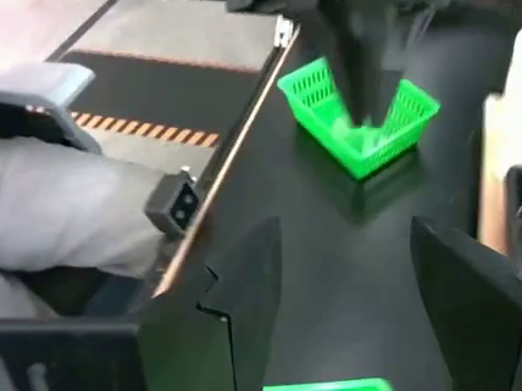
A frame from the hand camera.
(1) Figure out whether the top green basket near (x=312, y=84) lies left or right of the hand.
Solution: Looks like left.
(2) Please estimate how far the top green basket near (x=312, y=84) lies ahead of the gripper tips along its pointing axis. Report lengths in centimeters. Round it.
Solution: Roughly 42 cm.
